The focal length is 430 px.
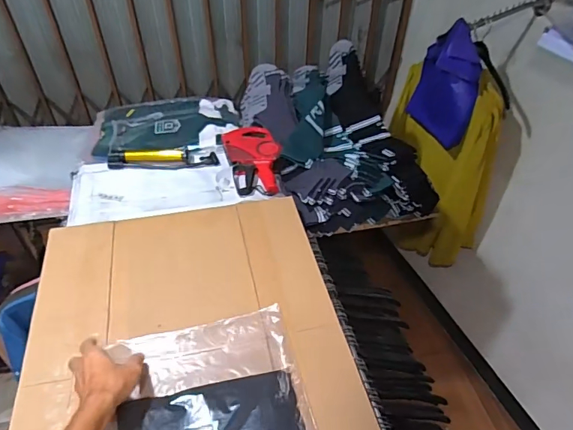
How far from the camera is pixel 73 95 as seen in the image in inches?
80.50

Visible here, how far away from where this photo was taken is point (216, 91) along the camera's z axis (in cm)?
212.2

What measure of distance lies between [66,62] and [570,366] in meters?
2.290

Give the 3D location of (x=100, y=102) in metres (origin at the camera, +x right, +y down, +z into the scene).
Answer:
(-0.849, -0.494, 2.075)

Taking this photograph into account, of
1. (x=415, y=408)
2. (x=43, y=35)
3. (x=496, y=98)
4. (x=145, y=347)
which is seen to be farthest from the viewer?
(x=43, y=35)

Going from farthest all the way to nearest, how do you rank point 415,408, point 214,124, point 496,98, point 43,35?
point 43,35, point 496,98, point 214,124, point 415,408

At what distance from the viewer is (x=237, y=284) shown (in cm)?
77.8

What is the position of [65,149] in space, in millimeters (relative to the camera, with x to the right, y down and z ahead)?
(-672, -187, 1367)

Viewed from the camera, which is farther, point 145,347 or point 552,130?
point 552,130

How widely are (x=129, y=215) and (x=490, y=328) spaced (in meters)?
1.423

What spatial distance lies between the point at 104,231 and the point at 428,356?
1418 mm

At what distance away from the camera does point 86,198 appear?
981 mm

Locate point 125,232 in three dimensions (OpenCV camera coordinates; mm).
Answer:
(-327, 41, 889)

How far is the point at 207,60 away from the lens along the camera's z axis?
2.070 meters

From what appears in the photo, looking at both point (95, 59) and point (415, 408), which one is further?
point (95, 59)

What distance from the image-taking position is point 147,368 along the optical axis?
2.118 feet

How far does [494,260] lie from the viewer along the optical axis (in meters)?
1.659

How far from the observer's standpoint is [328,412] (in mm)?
580

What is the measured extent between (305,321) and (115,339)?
1.017ft

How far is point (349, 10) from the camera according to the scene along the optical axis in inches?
80.54

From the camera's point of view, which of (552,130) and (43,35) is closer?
(552,130)

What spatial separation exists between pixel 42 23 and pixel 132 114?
94.8 cm

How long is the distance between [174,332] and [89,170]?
0.518m
